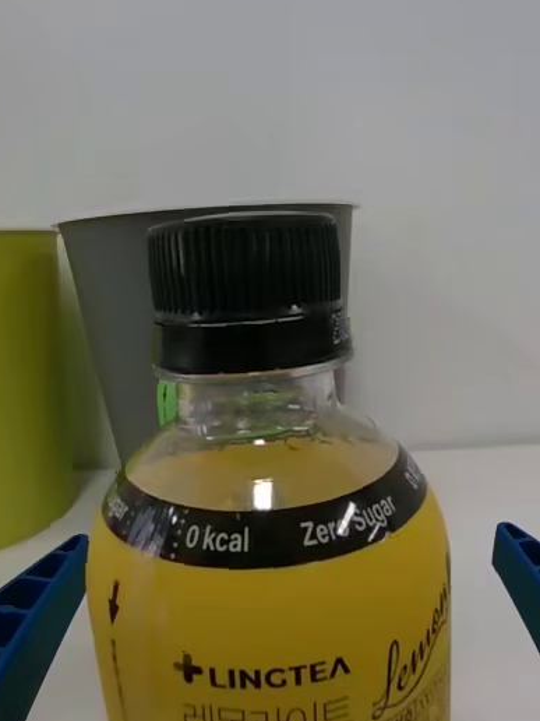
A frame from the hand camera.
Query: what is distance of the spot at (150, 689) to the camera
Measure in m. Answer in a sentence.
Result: Its depth is about 0.073 meters.
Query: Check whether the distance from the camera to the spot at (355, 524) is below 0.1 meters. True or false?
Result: True.
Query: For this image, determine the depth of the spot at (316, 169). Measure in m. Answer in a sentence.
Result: That's 0.469 meters.
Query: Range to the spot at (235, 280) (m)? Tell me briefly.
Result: Looks like 0.076 meters.
